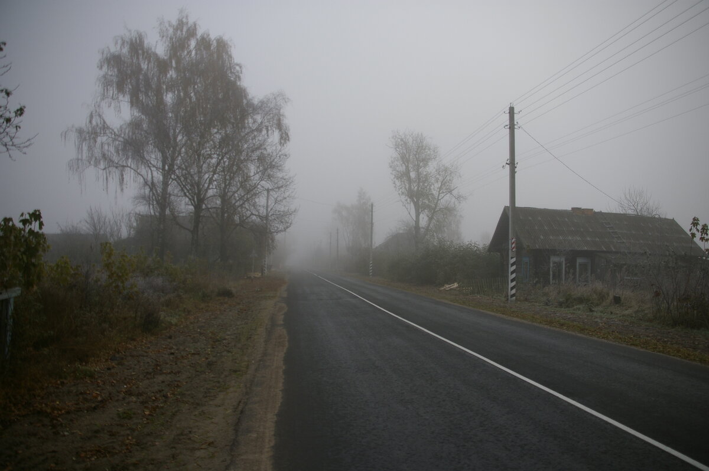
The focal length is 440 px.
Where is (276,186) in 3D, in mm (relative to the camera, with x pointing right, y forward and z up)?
(-4837, 27297, 3071)

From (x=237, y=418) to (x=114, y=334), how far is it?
4.99m

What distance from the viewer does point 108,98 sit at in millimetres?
22547

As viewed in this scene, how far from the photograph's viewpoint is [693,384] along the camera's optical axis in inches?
250

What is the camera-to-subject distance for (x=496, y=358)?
7.91 meters

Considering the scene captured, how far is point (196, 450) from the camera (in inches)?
167

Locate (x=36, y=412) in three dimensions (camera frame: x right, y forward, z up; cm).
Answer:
(-363, 501, -202)

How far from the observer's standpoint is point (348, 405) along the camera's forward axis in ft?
18.2

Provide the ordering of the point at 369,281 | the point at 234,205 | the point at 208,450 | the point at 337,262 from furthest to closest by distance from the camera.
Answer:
the point at 337,262
the point at 369,281
the point at 234,205
the point at 208,450

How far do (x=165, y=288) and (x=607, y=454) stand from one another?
14.2 metres

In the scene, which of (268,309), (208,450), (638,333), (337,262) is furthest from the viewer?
(337,262)

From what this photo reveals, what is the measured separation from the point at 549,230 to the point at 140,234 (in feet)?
88.3

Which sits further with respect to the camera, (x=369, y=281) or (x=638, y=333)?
(x=369, y=281)

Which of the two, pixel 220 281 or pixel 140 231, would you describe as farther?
pixel 140 231

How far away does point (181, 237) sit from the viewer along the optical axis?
33719mm

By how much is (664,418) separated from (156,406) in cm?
597

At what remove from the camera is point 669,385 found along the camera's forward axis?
20.5 ft

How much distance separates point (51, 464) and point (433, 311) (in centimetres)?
1285

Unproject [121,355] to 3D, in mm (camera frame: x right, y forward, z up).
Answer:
(-4197, 7895, -2165)

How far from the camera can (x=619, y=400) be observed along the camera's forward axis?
5582 mm

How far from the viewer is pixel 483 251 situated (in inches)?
1143

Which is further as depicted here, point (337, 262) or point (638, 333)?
point (337, 262)

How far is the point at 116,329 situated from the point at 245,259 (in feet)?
87.9
